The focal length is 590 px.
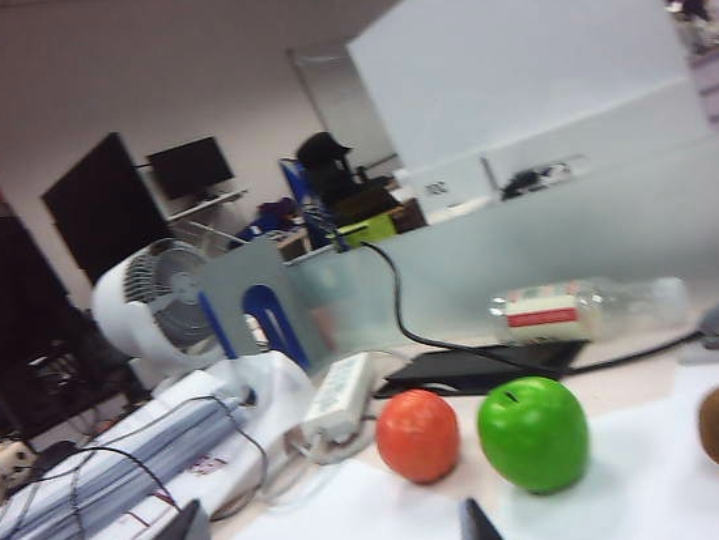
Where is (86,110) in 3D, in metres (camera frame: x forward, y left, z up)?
(3.980, 1.764, 1.035)

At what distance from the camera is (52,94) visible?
3.865m

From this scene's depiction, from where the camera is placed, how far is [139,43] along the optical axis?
14.065 feet

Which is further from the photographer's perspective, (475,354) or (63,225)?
(63,225)

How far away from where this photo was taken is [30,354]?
4.285 ft

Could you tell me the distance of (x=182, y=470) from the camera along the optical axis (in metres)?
0.739

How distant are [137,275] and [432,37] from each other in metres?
0.626

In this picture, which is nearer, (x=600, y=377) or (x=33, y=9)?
(x=600, y=377)

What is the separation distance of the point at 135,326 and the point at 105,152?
70.4 centimetres

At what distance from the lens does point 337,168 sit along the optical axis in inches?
99.16

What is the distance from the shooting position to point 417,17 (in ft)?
2.845

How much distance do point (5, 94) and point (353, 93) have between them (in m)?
2.724

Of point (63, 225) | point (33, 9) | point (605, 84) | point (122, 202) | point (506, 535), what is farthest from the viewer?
point (33, 9)

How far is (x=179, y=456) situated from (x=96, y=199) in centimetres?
113.2

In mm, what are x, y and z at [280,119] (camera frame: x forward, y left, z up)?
(4890, 641, 1223)

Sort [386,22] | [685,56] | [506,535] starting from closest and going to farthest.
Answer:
1. [506,535]
2. [685,56]
3. [386,22]

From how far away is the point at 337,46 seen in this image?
539.6cm

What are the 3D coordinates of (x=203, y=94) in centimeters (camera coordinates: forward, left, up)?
(451.0, 115.8, 130.2)

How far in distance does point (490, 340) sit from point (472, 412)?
0.172 metres

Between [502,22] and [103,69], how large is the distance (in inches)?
156.38

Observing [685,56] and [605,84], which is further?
[605,84]

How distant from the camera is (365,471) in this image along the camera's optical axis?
59.1cm

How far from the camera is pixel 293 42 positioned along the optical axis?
510.0cm
